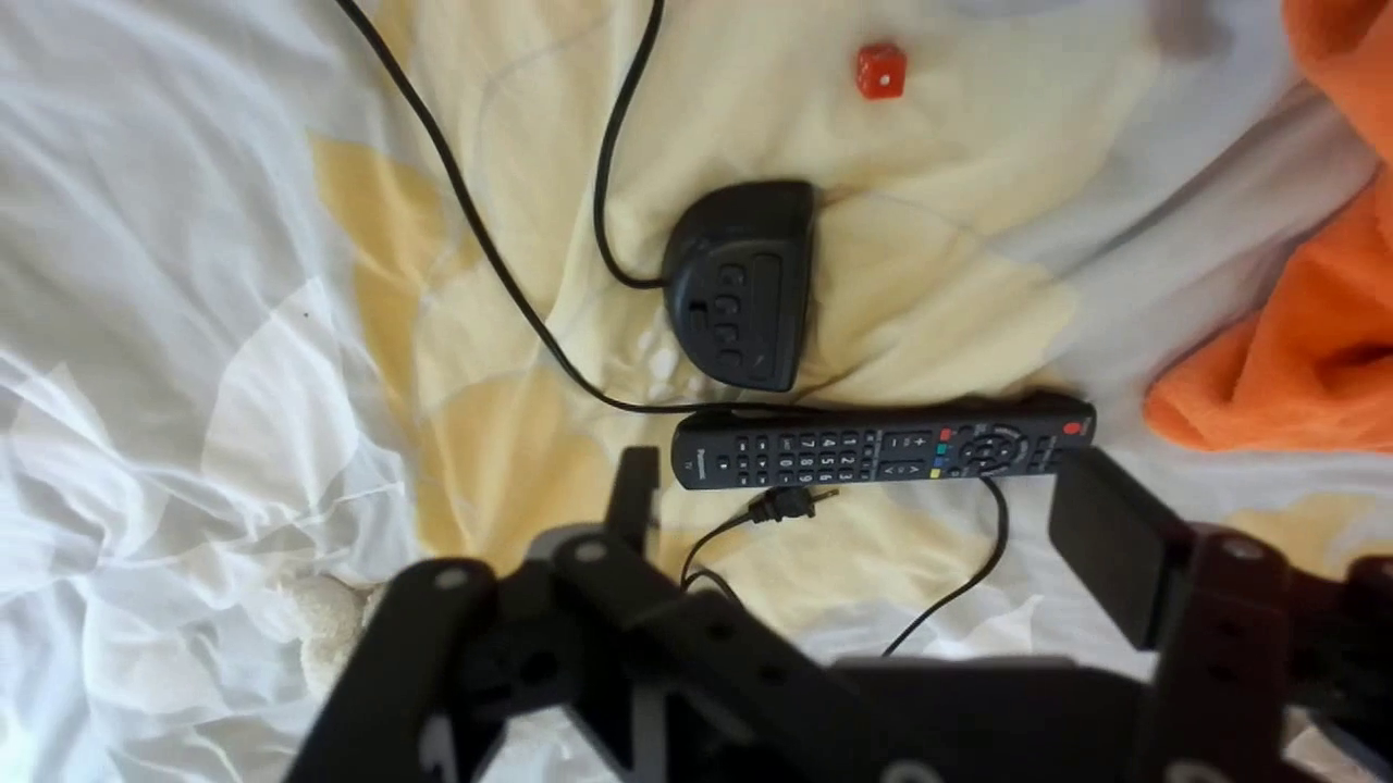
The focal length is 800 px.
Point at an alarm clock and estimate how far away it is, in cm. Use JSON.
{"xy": [747, 289], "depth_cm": 35.0}
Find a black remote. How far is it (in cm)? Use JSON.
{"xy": [882, 445], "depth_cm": 40.5}
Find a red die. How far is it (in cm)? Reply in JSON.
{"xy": [882, 71], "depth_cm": 30.7}
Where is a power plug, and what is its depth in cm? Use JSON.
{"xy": [785, 504], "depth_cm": 45.0}
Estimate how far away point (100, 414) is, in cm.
45.0
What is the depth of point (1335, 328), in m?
0.34
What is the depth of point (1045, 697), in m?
0.09
